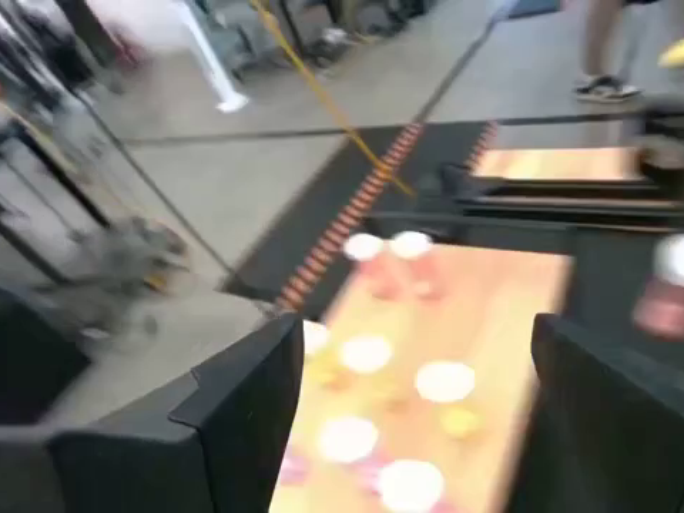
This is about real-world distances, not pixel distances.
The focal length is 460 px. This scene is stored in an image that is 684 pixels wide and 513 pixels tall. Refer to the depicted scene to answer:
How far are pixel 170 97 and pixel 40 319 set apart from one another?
3963 mm

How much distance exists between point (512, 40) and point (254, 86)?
2606 mm

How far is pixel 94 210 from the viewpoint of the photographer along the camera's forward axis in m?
3.059

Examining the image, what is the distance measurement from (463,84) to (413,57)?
85.0 cm

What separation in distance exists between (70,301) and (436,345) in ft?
9.523

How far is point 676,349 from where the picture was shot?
425mm

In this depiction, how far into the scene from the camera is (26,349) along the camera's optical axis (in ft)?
6.768

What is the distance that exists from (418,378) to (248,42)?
513.4 centimetres

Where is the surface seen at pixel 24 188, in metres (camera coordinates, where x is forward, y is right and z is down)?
(4.219, -2.763, -0.590)

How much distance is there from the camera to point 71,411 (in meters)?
2.119

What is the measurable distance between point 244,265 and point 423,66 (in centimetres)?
211.8

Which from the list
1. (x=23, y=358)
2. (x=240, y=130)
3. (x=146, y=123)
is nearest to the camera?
(x=23, y=358)

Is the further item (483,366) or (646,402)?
(483,366)

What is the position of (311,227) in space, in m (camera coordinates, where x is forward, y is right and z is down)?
(2.438, -0.154, -0.152)

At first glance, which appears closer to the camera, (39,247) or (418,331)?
(418,331)

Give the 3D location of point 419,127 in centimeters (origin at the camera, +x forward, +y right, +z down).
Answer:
(277.1, 47.4, -77.9)

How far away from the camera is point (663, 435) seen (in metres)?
0.063

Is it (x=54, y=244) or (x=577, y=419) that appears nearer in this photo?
(x=577, y=419)

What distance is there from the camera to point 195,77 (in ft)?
18.104

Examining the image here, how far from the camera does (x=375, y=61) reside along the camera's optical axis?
3908 millimetres

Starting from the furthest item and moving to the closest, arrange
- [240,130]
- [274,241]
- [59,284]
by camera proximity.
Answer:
1. [240,130]
2. [59,284]
3. [274,241]

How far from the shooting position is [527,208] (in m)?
0.632

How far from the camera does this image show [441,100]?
2939 mm
